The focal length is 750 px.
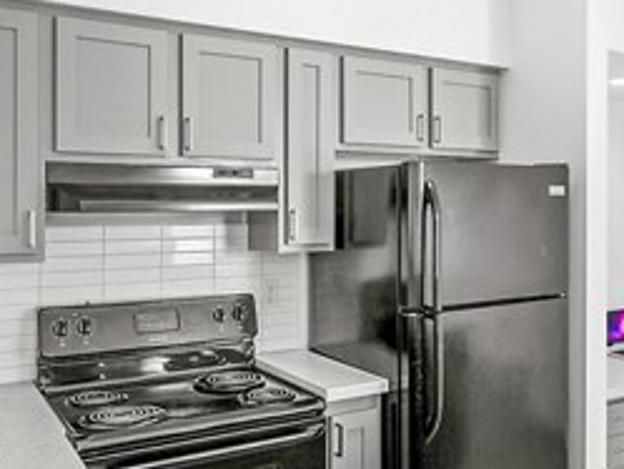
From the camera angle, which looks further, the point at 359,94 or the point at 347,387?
the point at 359,94

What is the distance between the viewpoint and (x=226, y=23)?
104 inches

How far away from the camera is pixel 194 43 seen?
2.62 m

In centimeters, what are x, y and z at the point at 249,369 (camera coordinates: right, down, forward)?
(-23, 51, 281)

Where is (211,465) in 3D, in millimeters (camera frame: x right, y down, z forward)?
(-288, 677, 2185)

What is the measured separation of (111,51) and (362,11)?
94cm

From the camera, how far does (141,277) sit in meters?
2.81

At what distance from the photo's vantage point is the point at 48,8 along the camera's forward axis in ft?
8.04

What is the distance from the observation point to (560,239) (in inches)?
109

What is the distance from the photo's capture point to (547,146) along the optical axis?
9.77 ft

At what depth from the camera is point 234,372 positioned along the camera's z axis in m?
2.75

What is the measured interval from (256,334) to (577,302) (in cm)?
126

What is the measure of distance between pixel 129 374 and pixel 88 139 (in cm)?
83

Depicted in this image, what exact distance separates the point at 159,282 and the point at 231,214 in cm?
38

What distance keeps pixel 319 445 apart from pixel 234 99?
121cm

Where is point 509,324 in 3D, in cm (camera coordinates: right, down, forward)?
(71, 33, 262)

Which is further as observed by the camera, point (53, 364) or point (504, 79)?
point (504, 79)

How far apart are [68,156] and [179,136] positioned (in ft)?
1.15

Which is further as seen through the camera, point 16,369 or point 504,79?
point 504,79

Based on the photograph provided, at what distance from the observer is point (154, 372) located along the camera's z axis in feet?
9.02

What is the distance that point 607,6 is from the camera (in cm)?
291
